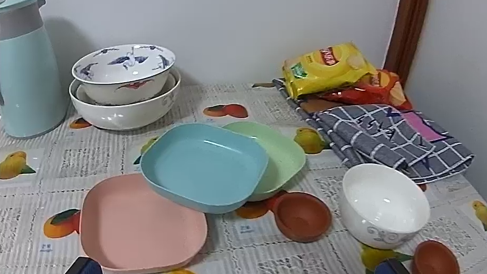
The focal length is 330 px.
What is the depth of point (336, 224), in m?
0.404
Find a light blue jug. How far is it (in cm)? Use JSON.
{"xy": [29, 95], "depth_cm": 44.3}
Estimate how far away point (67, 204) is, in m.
0.379
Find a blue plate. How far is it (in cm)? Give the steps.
Pixel: (207, 169)
Edge pixels: (149, 148), (257, 185)
Size in pixels = sqrt((257 - 149)**2 + (185 - 148)**2) = 114 px
Physical size ~ 14.3 cm
Depth = focal length * physical size / size in pixels = 330 * 14.3 / 114 = 41.4 cm
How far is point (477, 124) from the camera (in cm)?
57.6
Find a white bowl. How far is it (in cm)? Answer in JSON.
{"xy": [386, 209], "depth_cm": 41.4}
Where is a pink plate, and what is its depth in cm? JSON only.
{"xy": [134, 231], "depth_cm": 35.7}
